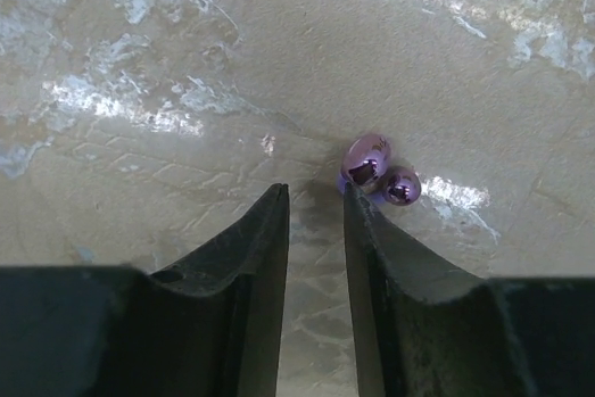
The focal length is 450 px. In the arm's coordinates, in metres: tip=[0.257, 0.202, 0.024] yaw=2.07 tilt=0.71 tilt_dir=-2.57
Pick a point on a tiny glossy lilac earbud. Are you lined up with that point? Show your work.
Tiny glossy lilac earbud: pixel (399, 184)
Spot straight below the gripper: (318, 182)
Offset right in the picture ≈ 0.028 m
Offset up in the picture ≈ 0.002 m
Picture right, in the arm's axes = (cos(yaw), sin(yaw)) = (cos(2.07), sin(2.07)) = (-0.479, 0.878)
Picture up, in the arm's axes = (-sin(yaw), cos(yaw)) = (-0.878, -0.479)
Move = offset right × picture right + offset up × picture up = 0.028 × (-0.479, 0.878) + 0.002 × (-0.878, -0.479) = (-0.015, 0.024) m
New position = tip + move = (0.257, 0.202) + (-0.015, 0.024) = (0.242, 0.226) m
Length of the move = √((-0.015)² + 0.024²) = 0.028 m
Lined up (within 0.02 m)? 0.028 ≥ 0.02, so no
